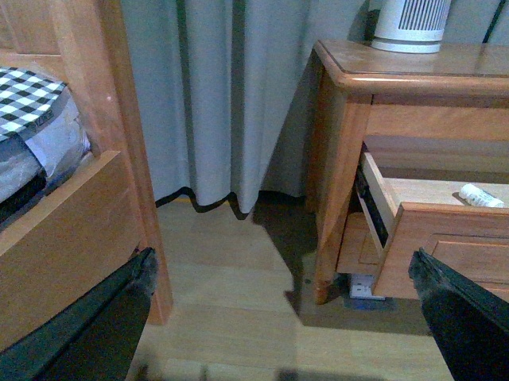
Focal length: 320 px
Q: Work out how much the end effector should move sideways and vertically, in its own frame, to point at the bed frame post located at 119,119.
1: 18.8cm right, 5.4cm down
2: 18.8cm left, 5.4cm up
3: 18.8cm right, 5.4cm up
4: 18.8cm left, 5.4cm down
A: 4
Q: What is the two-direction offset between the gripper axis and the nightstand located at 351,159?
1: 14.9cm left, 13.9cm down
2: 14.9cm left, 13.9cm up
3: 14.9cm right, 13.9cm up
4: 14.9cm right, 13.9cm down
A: 4
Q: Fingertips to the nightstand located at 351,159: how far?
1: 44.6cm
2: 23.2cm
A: 1
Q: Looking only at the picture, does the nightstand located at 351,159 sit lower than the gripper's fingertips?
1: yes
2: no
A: 2
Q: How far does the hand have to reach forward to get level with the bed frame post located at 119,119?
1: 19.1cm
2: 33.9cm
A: 2
